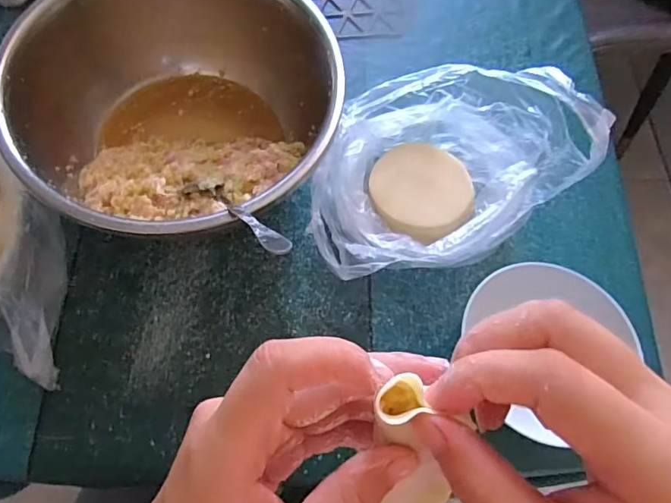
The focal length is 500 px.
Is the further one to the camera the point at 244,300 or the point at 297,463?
the point at 244,300

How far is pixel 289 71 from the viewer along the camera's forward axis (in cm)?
44.7

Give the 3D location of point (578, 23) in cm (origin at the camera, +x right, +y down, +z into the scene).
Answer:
(26.5, -25.2, 57.1)

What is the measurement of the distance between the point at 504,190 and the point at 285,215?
0.617 ft

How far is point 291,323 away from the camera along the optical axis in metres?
0.41

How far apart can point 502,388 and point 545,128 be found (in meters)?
0.34

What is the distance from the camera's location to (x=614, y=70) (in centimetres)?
123.1

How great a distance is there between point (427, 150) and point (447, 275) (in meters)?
0.11

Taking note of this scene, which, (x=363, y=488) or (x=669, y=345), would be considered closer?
(x=363, y=488)

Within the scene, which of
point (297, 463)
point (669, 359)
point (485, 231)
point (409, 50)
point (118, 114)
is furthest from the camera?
point (669, 359)

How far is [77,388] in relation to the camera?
1.230 ft

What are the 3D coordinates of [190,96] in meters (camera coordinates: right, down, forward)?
(-0.144, -0.153, 0.480)

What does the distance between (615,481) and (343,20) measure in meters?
0.51

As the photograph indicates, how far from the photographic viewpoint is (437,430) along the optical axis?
166 mm

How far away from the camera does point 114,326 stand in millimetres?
395

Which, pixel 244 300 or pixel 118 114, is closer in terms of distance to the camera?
pixel 244 300

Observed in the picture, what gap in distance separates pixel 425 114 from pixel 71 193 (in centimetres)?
30.9

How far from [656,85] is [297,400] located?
1330mm

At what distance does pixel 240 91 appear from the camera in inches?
19.19

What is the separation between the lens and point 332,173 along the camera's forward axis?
1.328 ft

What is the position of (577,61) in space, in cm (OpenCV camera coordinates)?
(25.7, -20.5, 55.8)

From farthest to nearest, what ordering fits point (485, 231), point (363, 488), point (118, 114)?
point (118, 114) > point (485, 231) > point (363, 488)

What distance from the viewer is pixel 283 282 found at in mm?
426
